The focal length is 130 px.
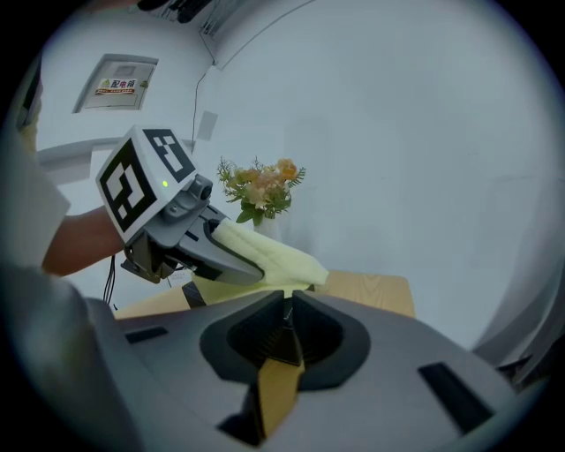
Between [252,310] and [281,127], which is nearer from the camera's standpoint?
[252,310]

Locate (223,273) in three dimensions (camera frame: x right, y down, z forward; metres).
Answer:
(-0.063, 0.049, 0.124)

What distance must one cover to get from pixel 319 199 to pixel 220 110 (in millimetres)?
911

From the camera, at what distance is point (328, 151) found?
1.240 ft

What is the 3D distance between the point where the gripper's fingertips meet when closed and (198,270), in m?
0.08

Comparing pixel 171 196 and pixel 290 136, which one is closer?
pixel 171 196

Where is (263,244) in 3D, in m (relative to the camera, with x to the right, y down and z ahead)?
(-0.027, 0.024, 0.157)

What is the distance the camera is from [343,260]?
1.341ft

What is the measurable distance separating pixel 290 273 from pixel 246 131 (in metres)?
0.69

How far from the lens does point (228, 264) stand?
0.12m

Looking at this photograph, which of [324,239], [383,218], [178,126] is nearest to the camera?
[383,218]

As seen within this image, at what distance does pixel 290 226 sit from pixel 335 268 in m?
0.23

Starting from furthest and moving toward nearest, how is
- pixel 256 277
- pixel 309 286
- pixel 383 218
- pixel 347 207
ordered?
pixel 347 207 > pixel 383 218 > pixel 309 286 > pixel 256 277

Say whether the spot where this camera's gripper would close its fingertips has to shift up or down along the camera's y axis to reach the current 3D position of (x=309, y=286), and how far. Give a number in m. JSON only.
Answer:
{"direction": "down", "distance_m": 0.031}

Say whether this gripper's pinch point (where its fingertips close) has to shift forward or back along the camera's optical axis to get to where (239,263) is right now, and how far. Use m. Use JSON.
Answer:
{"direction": "forward", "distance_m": 0.030}

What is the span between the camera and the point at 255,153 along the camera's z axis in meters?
0.56

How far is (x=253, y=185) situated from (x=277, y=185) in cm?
5.7

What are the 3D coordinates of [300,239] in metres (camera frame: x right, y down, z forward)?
(0.054, 0.055, 0.492)

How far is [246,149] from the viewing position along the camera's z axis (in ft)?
1.91

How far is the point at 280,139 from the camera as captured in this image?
471mm

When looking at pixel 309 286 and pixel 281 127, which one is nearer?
pixel 309 286

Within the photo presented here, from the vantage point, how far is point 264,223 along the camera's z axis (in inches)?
12.19

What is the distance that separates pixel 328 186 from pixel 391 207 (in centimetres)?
19.2

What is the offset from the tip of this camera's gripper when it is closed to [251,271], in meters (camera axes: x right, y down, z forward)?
(-0.032, -0.001, 0.035)

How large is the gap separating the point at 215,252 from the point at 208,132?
3.334 ft

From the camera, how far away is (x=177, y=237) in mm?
94

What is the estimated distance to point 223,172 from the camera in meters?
0.28
